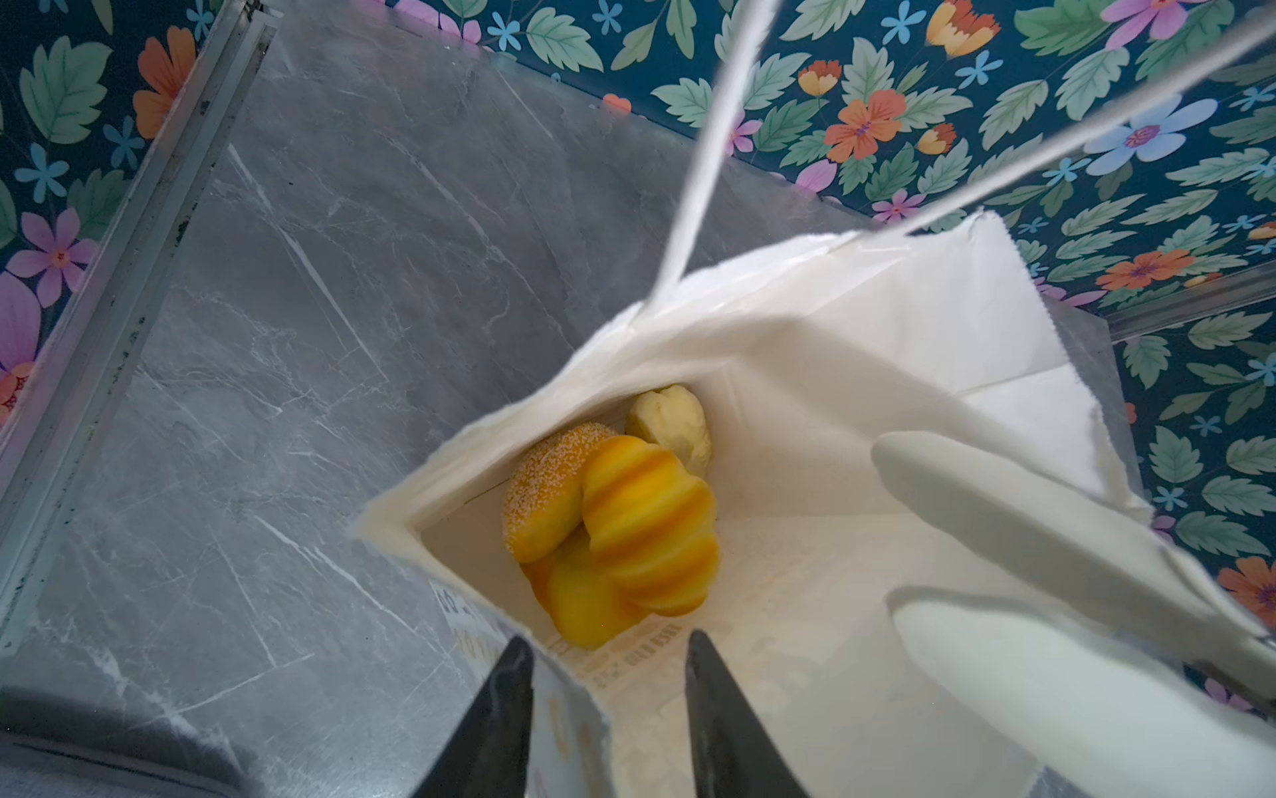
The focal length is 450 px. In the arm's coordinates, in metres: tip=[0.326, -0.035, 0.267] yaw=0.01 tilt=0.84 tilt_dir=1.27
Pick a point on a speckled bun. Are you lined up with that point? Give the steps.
Speckled bun: at (552, 484)
Where the gripper would land if lowered straight down: (492, 592)
Error right in the picture ≈ 0.019 m
Error up in the picture ≈ 0.057 m
Picture right, in the arm's axes = (cos(yaw), sin(yaw)) = (cos(0.01), sin(0.01)) = (1.000, 0.010)
Picture up, in the arm's axes = (-sin(yaw), cos(yaw)) = (-0.010, 1.000)
Move = error right × picture right + error up × picture up = 0.019 × (1.000, 0.010) + 0.057 × (-0.010, 1.000) = (0.018, 0.057) m
New position = tip + move = (0.326, -0.035) + (0.018, 0.057) = (0.344, 0.022) m
Length of the move = √(0.018² + 0.057²) = 0.060 m
Lined up (within 0.02 m)? 0.060 ≥ 0.02, so no
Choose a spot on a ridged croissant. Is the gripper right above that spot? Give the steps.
Ridged croissant: at (648, 532)
Where the gripper would land if lowered straight down: (492, 592)
Error right in the picture ≈ 0.057 m
Error up in the picture ≈ 0.030 m
Picture right, in the arm's axes = (cos(yaw), sin(yaw)) = (cos(0.01), sin(0.01)) = (1.000, 0.010)
Picture up, in the arm's axes = (-sin(yaw), cos(yaw)) = (-0.010, 1.000)
Move = error right × picture right + error up × picture up = 0.057 × (1.000, 0.010) + 0.030 × (-0.010, 1.000) = (0.057, 0.031) m
New position = tip + move = (0.326, -0.035) + (0.057, 0.031) = (0.383, -0.004) m
Length of the move = √(0.057² + 0.031²) = 0.065 m
Lined up (within 0.02 m)? 0.065 ≥ 0.02, so no
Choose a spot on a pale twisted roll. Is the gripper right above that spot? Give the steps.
Pale twisted roll: at (670, 427)
Where the gripper would land if lowered straight down: (492, 592)
Error right in the picture ≈ 0.093 m
Error up in the picture ≈ 0.094 m
Picture right, in the arm's axes = (cos(yaw), sin(yaw)) = (cos(0.01), sin(0.01)) = (1.000, 0.010)
Picture up, in the arm's axes = (-sin(yaw), cos(yaw)) = (-0.010, 1.000)
Move = error right × picture right + error up × picture up = 0.093 × (1.000, 0.010) + 0.094 × (-0.010, 1.000) = (0.092, 0.095) m
New position = tip + move = (0.326, -0.035) + (0.092, 0.095) = (0.418, 0.060) m
Length of the move = √(0.092² + 0.095²) = 0.132 m
Lined up (within 0.02 m)? 0.132 ≥ 0.02, so no
